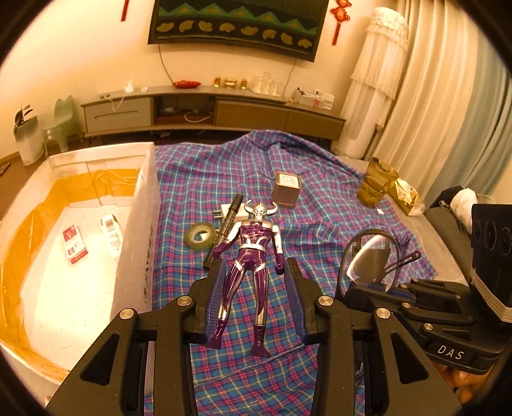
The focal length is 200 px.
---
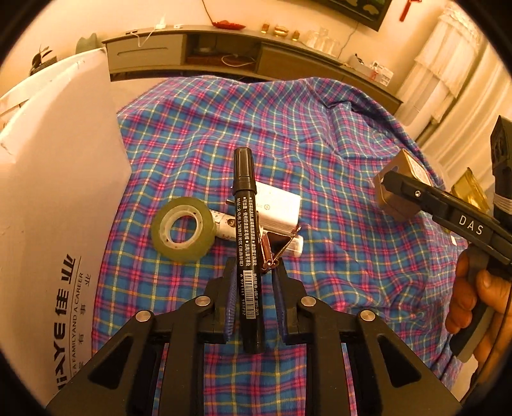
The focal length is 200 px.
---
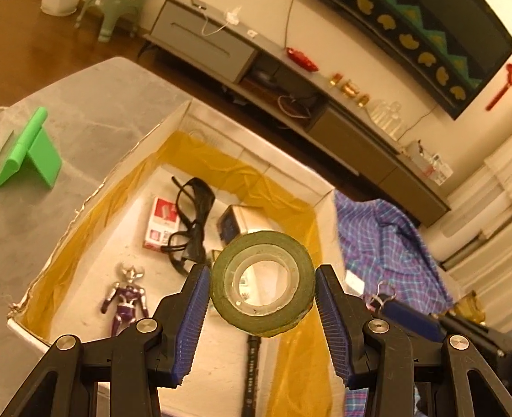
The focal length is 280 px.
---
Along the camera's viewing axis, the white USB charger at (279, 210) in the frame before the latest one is 0.15 m out.
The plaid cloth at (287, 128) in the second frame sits 0.25 m from the camera.
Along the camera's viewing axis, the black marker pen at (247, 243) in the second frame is 0.12 m out.
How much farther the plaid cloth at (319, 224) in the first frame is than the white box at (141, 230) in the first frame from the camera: 0.14 m.
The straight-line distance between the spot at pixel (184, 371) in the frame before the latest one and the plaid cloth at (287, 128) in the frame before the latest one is 0.27 m.
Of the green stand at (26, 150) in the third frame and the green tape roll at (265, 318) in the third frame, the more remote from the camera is the green stand.
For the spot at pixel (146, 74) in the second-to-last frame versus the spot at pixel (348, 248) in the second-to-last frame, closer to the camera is the spot at pixel (348, 248) in the second-to-last frame.
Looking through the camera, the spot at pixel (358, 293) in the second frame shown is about 0.12 m away.
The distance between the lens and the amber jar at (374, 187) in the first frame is 0.42 m.
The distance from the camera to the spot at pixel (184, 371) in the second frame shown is 0.04 m.
